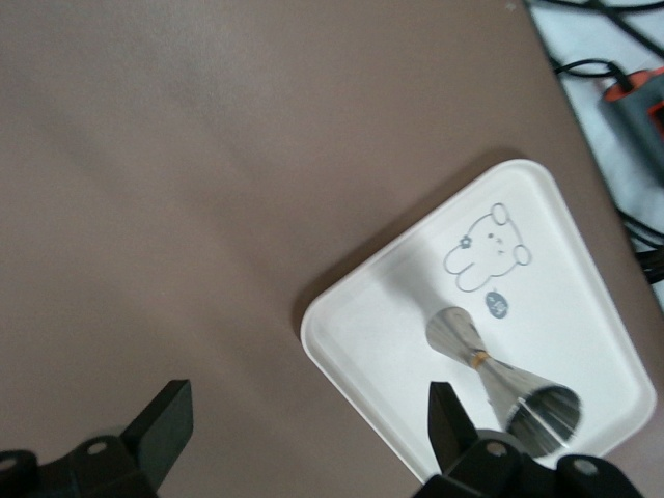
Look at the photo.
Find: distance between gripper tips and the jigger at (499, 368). 14 cm.
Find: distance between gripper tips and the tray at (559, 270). 26 cm.
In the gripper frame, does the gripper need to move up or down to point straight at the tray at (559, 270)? Up.
